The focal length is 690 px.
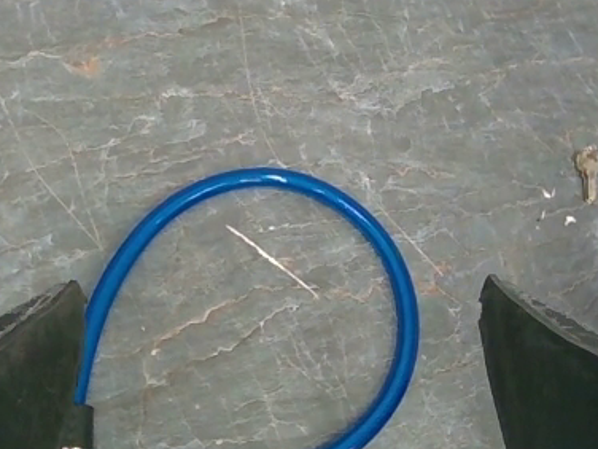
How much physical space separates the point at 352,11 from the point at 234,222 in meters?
0.20

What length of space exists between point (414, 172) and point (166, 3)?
0.666ft

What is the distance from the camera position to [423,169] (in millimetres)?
476

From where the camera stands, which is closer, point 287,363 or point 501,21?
point 287,363

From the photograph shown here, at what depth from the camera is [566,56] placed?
566mm

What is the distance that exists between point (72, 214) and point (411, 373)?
0.21 metres

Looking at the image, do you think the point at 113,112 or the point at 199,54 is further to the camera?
the point at 199,54

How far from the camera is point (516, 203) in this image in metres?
0.49

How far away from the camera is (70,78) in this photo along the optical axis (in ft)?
1.37

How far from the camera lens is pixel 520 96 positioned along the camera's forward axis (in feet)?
1.74

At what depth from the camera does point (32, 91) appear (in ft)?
1.33

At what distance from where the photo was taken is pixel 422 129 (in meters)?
0.49

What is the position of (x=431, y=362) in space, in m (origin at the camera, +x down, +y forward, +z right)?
(0.084, 0.423, 0.081)

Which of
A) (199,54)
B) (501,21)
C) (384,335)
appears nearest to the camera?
(384,335)

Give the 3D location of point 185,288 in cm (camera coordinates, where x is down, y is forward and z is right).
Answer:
(3.6, 39.1, -6.4)

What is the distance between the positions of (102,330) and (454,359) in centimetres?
21.2

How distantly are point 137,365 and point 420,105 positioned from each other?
26.9cm

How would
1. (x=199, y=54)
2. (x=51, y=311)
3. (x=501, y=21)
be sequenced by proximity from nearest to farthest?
(x=51, y=311), (x=199, y=54), (x=501, y=21)

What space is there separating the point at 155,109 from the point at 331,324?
171mm

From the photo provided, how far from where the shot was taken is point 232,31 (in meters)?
0.47

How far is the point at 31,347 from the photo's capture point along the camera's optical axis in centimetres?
11.6

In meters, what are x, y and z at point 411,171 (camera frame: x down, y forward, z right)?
(-0.037, 0.472, 0.076)
